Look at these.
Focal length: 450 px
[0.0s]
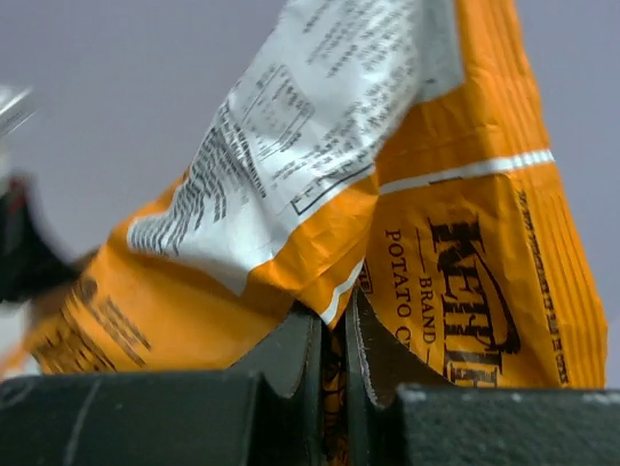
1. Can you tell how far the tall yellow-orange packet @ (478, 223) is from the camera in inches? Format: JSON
{"estimate_in": 4.8}
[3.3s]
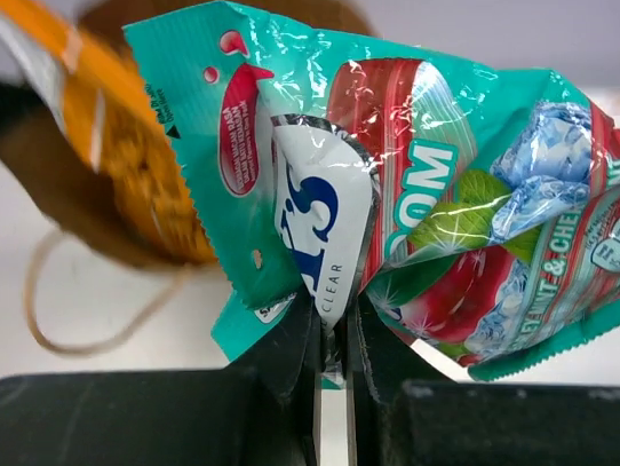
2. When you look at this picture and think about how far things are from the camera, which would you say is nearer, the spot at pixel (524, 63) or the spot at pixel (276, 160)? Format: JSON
{"estimate": "spot at pixel (276, 160)"}
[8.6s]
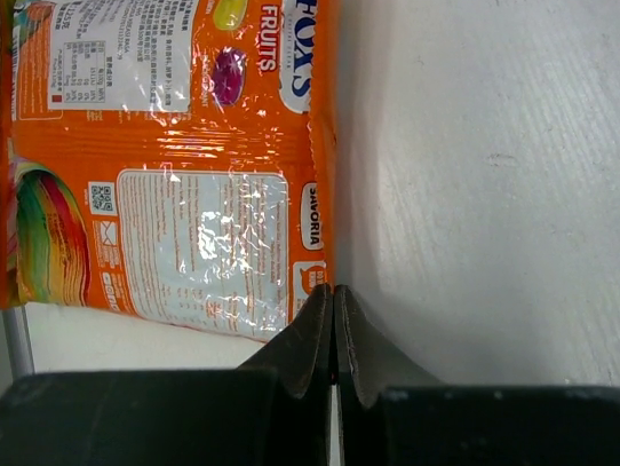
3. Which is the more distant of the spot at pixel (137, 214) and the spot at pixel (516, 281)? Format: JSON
{"estimate": "spot at pixel (137, 214)"}
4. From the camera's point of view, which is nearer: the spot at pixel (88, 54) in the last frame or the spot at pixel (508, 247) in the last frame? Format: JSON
{"estimate": "spot at pixel (508, 247) in the last frame"}
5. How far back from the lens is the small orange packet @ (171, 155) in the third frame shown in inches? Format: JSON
{"estimate_in": 5.9}
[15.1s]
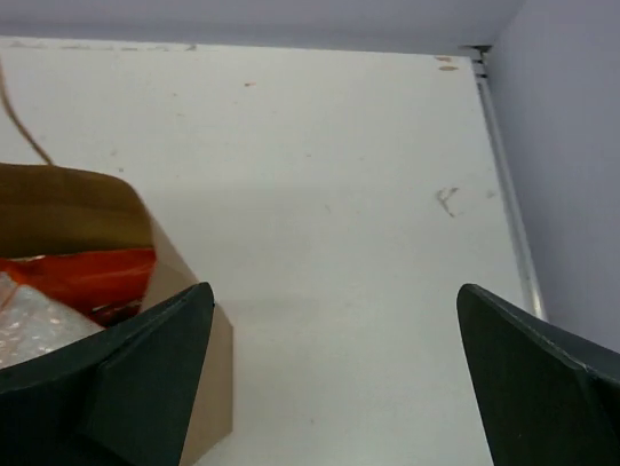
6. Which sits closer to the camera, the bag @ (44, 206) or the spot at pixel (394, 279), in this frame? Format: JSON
{"estimate": "bag @ (44, 206)"}
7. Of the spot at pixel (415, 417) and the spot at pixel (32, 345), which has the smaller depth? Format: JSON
{"estimate": "spot at pixel (32, 345)"}
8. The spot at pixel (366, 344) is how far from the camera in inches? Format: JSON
{"estimate_in": 21.8}
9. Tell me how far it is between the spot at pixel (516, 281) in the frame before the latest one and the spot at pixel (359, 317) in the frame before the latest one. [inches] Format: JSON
{"estimate_in": 1.9}
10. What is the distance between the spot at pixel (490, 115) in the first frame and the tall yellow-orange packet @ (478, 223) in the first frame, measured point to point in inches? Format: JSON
{"estimate_in": 1.1}
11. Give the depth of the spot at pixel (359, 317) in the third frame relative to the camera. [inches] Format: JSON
{"estimate_in": 4.3}
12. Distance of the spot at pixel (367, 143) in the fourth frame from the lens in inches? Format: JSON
{"estimate_in": 25.6}
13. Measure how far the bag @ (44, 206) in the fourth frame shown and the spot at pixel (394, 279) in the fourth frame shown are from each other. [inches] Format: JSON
{"estimate_in": 16.0}
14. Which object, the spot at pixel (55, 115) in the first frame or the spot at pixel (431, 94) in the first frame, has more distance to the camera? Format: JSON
{"estimate": "spot at pixel (55, 115) in the first frame"}
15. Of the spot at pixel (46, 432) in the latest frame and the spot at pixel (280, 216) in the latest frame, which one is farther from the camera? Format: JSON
{"estimate": "spot at pixel (280, 216) in the latest frame"}
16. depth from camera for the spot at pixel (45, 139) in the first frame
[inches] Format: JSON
{"estimate_in": 22.6}
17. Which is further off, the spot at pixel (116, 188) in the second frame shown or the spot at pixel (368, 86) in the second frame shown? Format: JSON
{"estimate": "spot at pixel (116, 188) in the second frame shown"}
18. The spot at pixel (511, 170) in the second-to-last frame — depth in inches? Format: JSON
{"estimate_in": 5.0}
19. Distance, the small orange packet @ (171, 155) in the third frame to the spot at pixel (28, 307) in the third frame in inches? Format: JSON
{"estimate_in": 5.5}
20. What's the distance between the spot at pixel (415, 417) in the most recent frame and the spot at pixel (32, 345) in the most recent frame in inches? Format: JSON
{"estimate_in": 16.4}
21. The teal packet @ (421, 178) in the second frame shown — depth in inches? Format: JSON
{"estimate_in": 3.8}
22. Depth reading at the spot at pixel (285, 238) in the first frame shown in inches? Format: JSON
{"estimate_in": 4.5}
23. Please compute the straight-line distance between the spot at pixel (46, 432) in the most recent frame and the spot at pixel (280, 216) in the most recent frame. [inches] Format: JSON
{"estimate_in": 21.0}
